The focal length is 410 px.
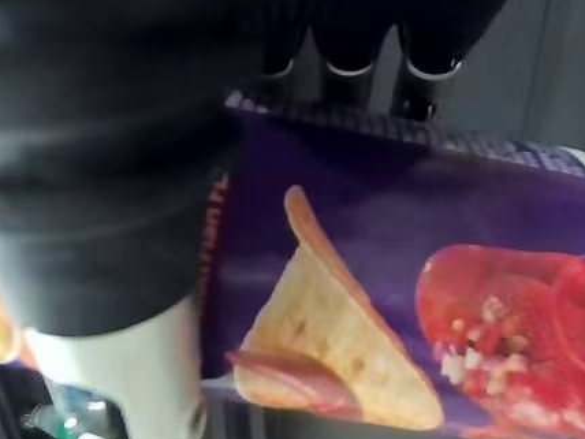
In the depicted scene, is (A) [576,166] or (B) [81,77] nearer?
(B) [81,77]

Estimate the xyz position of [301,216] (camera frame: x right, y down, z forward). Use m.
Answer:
(0.002, -0.001, 0.084)

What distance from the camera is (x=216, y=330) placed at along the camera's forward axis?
83 millimetres

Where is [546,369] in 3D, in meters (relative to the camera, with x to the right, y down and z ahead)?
(0.053, 0.031, 0.089)

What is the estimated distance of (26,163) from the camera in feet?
0.160

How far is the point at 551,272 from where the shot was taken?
0.089 meters

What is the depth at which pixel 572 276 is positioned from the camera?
89 millimetres

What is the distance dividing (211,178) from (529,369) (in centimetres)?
7.7

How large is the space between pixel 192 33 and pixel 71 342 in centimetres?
4.8

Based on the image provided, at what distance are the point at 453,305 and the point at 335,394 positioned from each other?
30 millimetres

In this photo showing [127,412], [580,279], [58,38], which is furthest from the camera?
[580,279]

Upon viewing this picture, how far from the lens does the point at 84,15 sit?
4.1 cm

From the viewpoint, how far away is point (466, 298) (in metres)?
0.086

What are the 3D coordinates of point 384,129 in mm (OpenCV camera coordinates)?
(20, -20, 92)

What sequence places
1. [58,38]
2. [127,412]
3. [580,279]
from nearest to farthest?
[58,38] → [127,412] → [580,279]

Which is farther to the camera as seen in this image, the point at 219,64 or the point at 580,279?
the point at 580,279

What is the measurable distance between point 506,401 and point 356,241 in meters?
0.046

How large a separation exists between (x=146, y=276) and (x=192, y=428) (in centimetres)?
3.5

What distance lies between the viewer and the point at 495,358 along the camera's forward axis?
8.7 cm

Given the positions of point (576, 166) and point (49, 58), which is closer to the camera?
point (49, 58)

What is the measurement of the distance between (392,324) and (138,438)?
0.052 metres

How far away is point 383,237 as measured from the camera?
85 millimetres

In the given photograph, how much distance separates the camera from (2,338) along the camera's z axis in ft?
0.257
